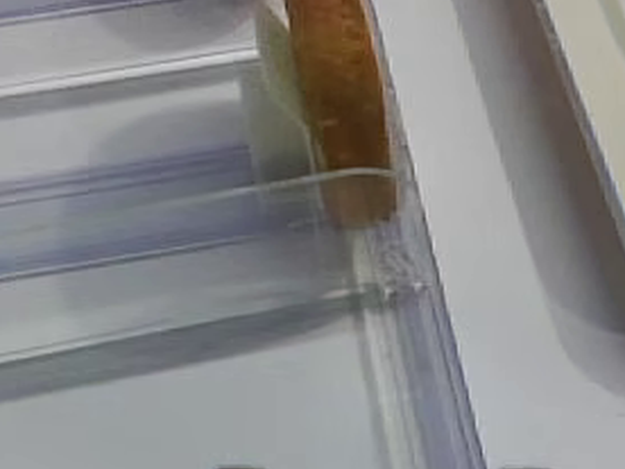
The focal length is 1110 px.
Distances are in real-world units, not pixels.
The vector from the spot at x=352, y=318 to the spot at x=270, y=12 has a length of 9.3 cm.
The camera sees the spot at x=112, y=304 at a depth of 34.7 cm.
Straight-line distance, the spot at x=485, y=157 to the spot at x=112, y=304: 13.0 cm.
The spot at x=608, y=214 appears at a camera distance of 34.4 cm.
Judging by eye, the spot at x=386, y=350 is 32.9 cm from the camera.
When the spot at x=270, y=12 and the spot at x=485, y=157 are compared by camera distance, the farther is the spot at x=485, y=157.
